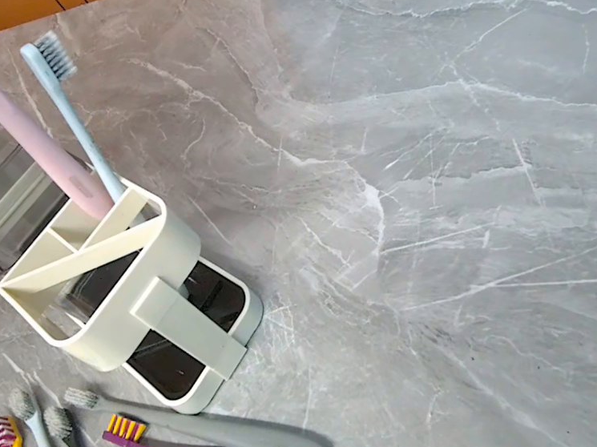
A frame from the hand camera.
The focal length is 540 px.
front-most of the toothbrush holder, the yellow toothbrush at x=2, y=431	toothbrush holder
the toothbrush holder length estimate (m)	0.13
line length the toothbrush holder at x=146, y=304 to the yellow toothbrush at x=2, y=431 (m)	0.18
